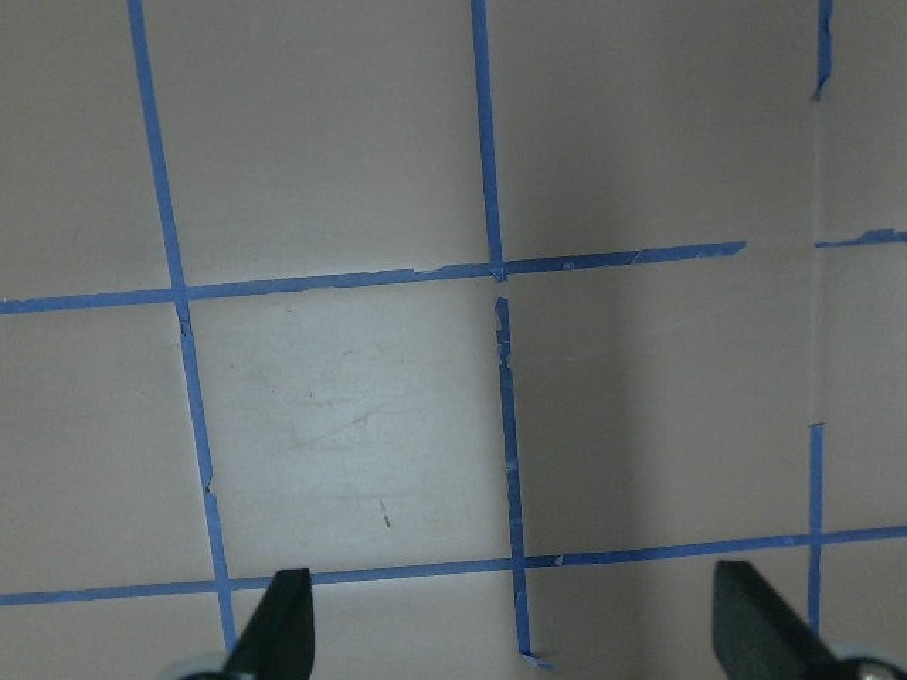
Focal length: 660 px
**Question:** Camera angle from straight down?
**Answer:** 10°

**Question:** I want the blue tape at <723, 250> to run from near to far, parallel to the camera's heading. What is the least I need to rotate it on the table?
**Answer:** 85°

